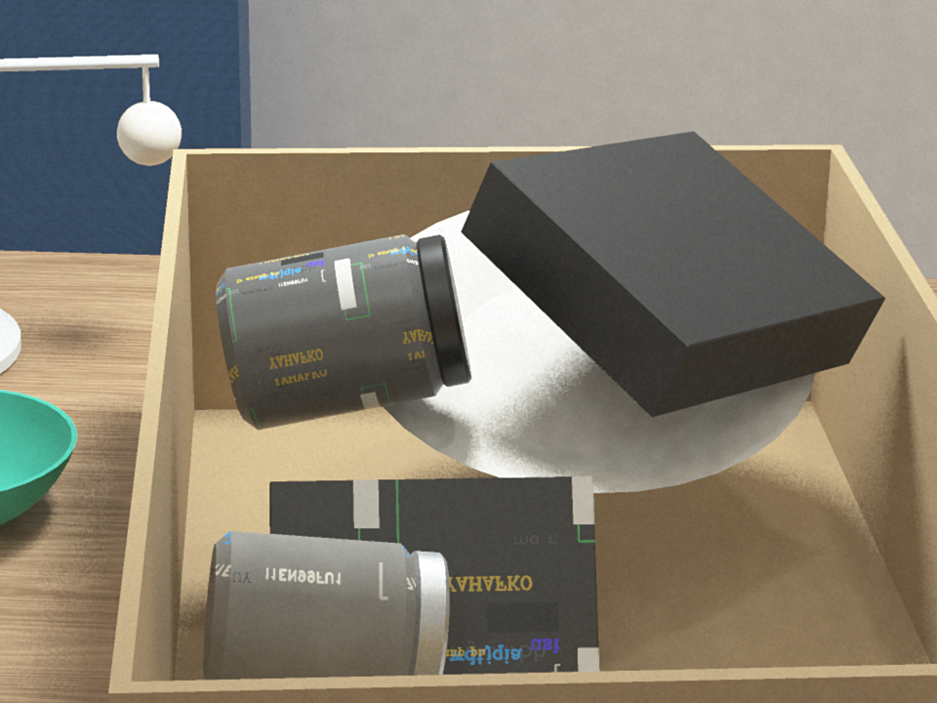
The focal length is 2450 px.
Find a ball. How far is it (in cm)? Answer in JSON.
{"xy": [148, 133], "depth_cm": 151.5}
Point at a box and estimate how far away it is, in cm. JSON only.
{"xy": [671, 268], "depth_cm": 124.1}
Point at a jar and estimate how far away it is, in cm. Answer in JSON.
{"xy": [323, 608], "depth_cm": 106.6}
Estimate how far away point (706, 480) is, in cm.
143.7
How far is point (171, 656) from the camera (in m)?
1.201
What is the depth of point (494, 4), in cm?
344.0
